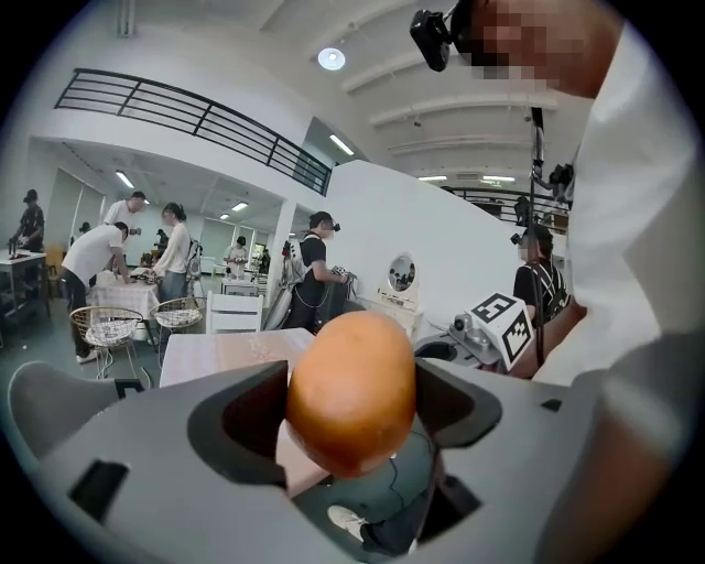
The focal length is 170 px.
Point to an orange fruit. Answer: (353, 391)
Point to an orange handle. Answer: The camera can't see the orange handle from here.
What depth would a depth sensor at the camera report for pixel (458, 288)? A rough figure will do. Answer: 2.2 m.
